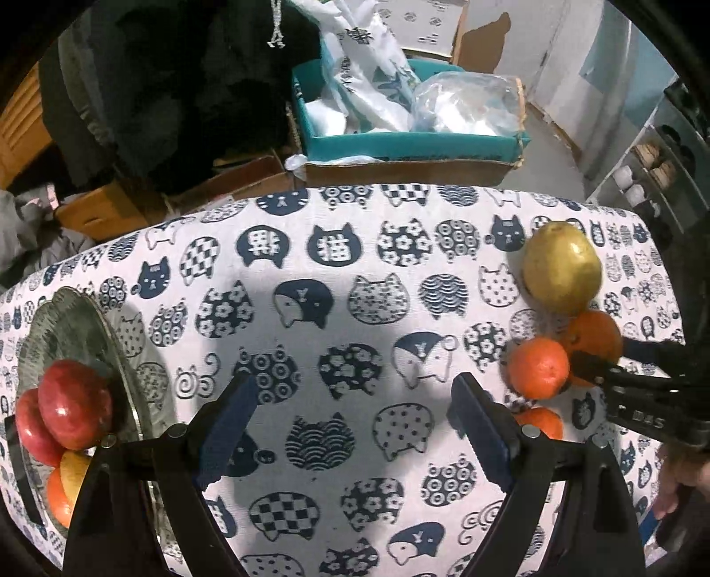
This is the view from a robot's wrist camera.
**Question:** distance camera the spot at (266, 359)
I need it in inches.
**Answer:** 5.8

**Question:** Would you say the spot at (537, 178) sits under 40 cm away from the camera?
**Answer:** Nope.

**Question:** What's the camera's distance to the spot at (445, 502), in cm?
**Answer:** 13.6

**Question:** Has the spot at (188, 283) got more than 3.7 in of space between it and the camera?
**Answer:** Yep.

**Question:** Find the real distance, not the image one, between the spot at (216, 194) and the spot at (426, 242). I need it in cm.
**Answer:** 54.8

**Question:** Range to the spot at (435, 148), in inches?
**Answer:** 12.0

